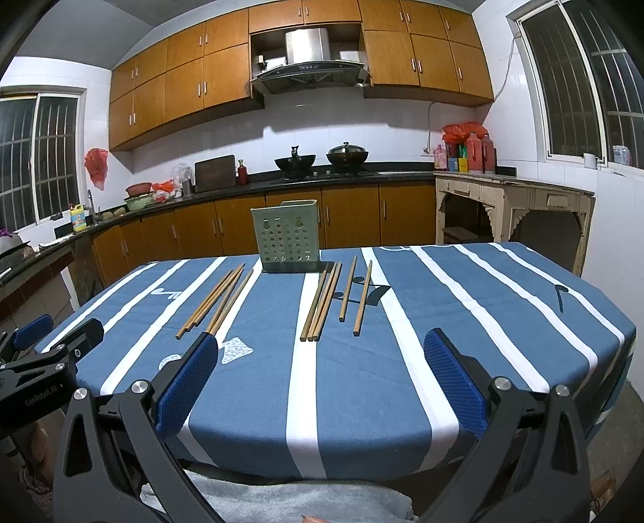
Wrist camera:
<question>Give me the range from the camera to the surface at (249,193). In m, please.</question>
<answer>1.620m</answer>
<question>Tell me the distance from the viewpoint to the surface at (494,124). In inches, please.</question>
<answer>61.5in</answer>
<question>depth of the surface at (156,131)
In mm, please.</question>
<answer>1715mm</answer>
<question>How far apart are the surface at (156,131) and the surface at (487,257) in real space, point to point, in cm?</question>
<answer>260.9cm</answer>
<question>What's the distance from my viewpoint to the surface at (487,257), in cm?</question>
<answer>52.4cm</answer>
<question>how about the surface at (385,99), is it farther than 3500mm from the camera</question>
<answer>No</answer>
